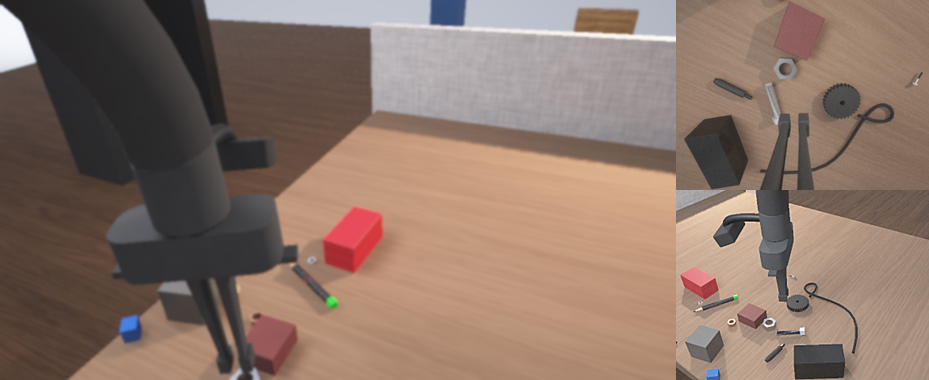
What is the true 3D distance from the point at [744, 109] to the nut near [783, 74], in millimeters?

roughly 81 millimeters

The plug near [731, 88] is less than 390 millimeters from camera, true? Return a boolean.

true

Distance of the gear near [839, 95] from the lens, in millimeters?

roughly 219 millimeters

